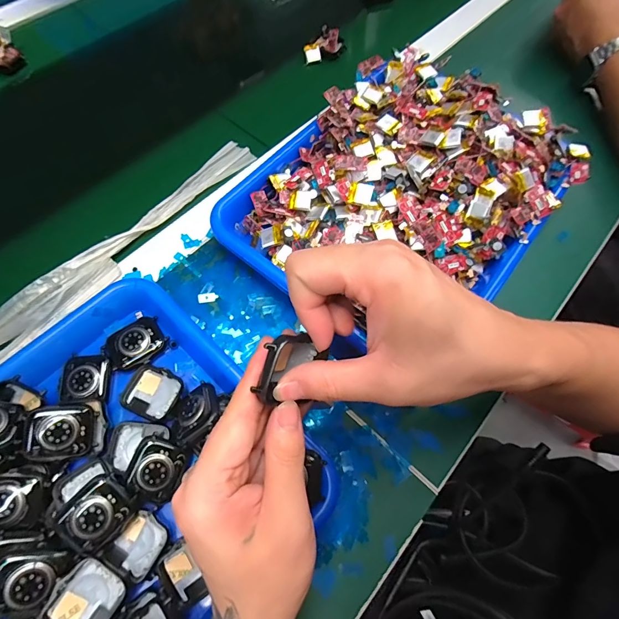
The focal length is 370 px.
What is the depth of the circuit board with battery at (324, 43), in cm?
48.7
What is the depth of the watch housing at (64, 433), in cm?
26.6
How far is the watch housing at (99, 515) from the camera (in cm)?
24.3
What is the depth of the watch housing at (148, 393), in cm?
29.3
